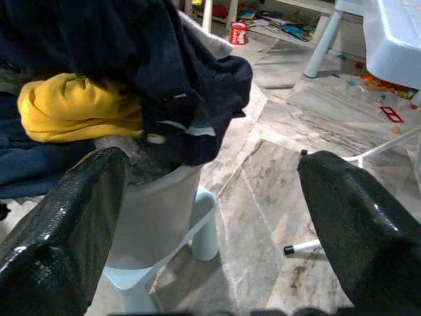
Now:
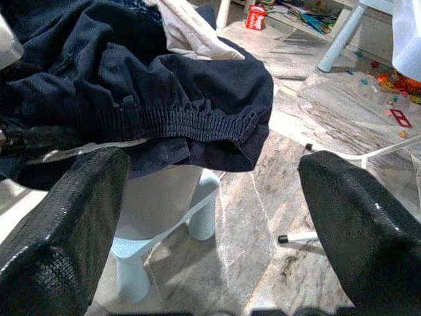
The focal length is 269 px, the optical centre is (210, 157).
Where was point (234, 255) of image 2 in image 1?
[241, 272]
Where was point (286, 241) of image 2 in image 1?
[292, 252]
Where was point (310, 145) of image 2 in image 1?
[305, 151]
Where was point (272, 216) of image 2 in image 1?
[275, 228]
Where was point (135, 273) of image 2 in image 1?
[141, 303]
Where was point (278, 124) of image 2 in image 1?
[271, 133]
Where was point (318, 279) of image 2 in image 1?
[329, 287]
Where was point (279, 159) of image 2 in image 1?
[276, 169]
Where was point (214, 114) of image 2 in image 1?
moved
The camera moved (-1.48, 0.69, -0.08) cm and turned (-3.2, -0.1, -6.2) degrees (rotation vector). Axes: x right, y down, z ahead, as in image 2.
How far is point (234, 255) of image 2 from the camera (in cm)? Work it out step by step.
In image 1: (241, 272)
Lens distortion: small
Corrected for the turn = (241, 272) rotated by (3.2, 0.1, 6.2) degrees = (229, 257)
Parallax in x = 229 - 234 = -5 px, too small to triangulate
Estimated depth: about 83.9 cm
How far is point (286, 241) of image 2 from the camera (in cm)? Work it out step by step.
In image 1: (292, 252)
Lens distortion: small
Corrected for the turn = (292, 252) rotated by (3.2, 0.1, 6.2) degrees = (281, 244)
Parallax in x = 281 - 286 = -5 px, too small to triangulate
Estimated depth: about 87.4 cm
